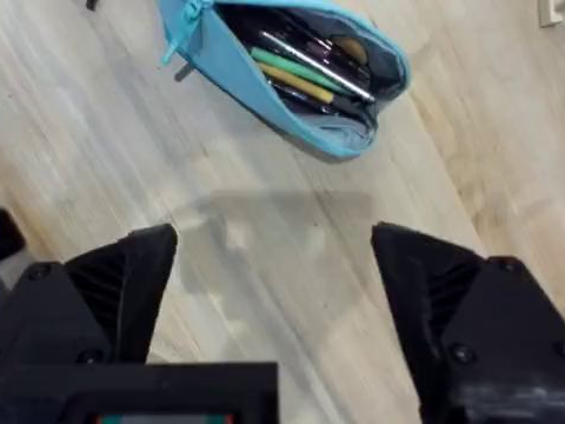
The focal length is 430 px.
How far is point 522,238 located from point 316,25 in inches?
12.45

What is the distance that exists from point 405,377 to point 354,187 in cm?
21.8

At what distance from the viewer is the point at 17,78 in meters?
0.402

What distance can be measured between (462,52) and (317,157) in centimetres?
18.5

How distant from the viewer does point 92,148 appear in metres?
0.417

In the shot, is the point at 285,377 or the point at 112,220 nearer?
the point at 112,220

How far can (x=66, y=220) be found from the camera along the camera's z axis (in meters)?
0.421

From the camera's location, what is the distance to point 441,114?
45.1 cm

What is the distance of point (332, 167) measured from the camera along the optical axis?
44.4 cm

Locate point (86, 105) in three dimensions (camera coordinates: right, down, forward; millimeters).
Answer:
(-191, -104, 412)

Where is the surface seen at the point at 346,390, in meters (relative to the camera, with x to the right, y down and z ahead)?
(0.069, 0.194, 0.473)

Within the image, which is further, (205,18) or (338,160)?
(338,160)

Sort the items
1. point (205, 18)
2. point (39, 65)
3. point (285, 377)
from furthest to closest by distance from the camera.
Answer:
1. point (285, 377)
2. point (39, 65)
3. point (205, 18)

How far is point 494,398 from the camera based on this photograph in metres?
0.102

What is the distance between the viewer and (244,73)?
13.94 inches

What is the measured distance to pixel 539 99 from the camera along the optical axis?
1.510 ft

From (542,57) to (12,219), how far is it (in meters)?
0.564

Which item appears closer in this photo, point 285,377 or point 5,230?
point 5,230

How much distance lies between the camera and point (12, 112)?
405 mm

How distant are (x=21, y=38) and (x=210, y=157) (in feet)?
0.684

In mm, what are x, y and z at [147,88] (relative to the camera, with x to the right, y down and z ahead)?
(-132, -121, 416)

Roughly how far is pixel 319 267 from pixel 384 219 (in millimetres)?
85

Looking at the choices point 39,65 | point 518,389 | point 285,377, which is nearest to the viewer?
point 518,389
